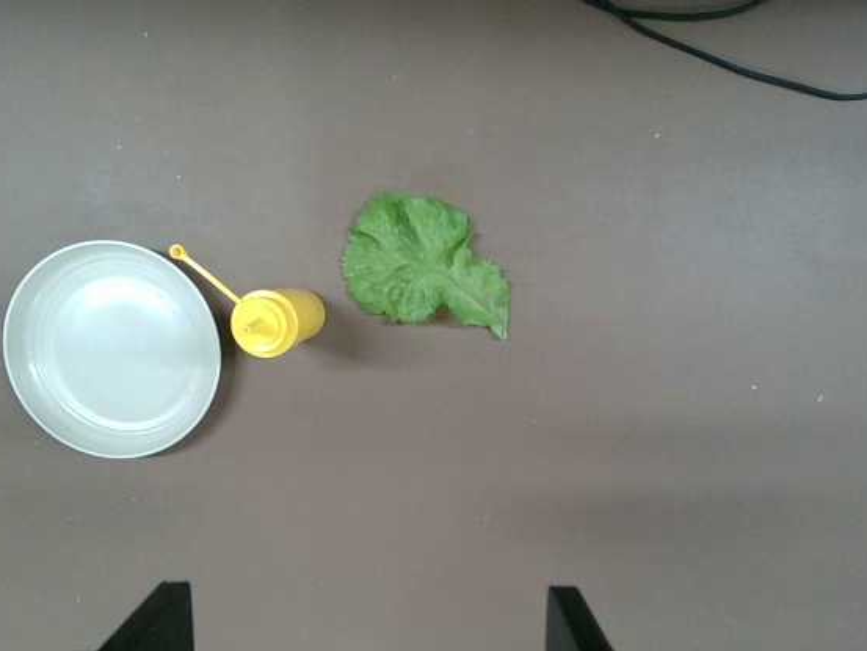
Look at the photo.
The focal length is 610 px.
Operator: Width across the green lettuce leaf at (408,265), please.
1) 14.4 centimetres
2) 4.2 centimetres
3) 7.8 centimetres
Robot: 1)
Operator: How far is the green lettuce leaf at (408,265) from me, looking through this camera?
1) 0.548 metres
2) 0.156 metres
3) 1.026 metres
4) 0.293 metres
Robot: 1)
